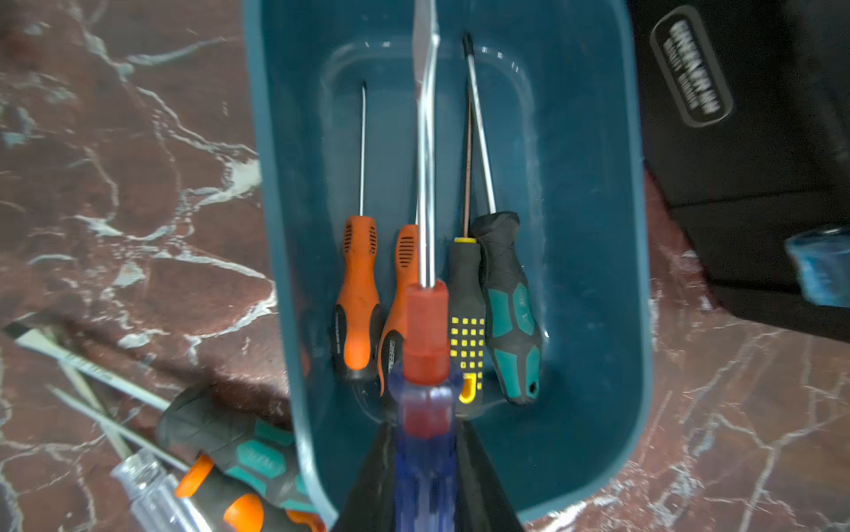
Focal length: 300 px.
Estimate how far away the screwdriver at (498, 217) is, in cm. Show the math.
Physical size: about 2.7 cm
Endpoints: (473, 223), (517, 214)
Size in pixels = sqrt((517 - 473)^2 + (223 - 214)^2) = 45 px
Depth = focal length * physical size / size in pixels = 300 * 2.7 / 45 = 18.0 cm
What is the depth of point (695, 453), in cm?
24.5
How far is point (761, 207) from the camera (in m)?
0.18
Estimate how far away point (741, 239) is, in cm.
20.2
